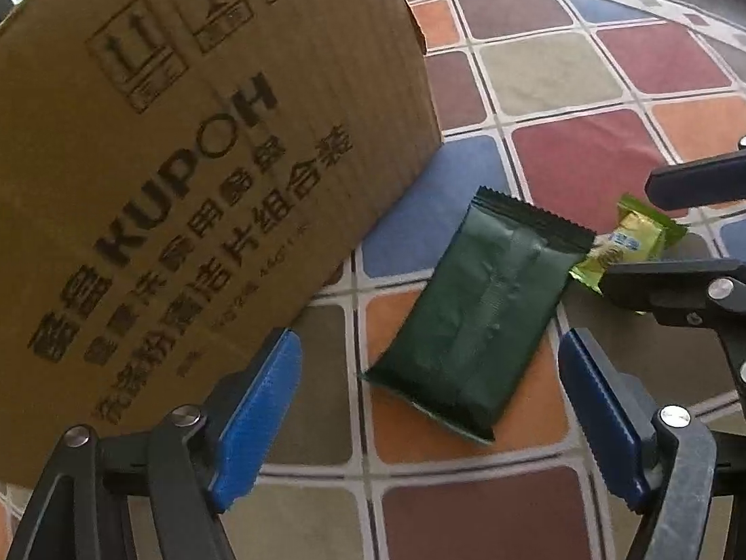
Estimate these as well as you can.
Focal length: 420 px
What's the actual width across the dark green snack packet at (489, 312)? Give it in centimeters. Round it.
about 5 centimeters
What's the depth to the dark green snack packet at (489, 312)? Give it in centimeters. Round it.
about 14 centimeters
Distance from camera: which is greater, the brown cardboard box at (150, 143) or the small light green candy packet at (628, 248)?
the small light green candy packet
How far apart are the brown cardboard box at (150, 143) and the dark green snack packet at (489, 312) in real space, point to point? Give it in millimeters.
about 116 millimeters
